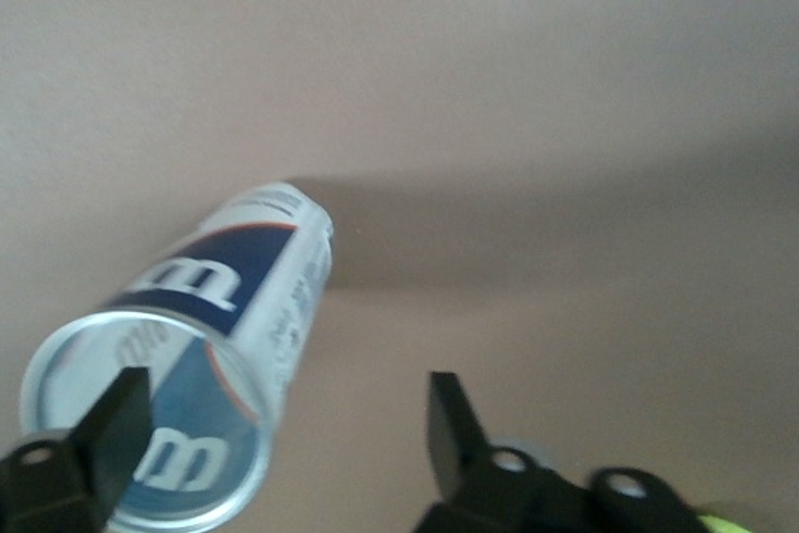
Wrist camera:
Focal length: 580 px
the can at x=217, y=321 lateral offset from jaws (centimeters; positive means right):
-2.1
vertical TCP jog to the can in wrist frame (centimeters; count down as positive):
-2.6
